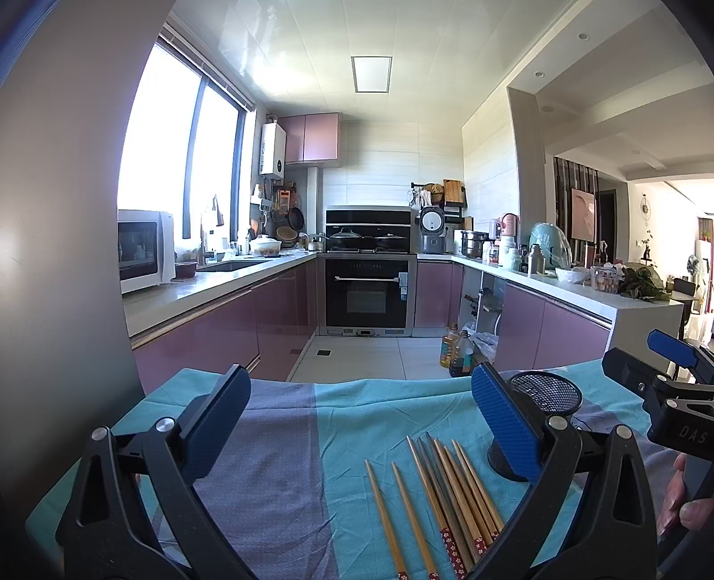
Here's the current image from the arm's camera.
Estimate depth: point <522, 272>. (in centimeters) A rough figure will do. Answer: 134 centimeters
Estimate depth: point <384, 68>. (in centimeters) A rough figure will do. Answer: 163 centimeters
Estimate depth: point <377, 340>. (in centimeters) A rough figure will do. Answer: 251 centimeters
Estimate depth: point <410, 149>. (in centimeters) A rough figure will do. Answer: 278 centimeters
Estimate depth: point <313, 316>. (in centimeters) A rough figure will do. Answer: 250 centimeters
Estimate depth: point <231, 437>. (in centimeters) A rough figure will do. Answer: 27 centimeters
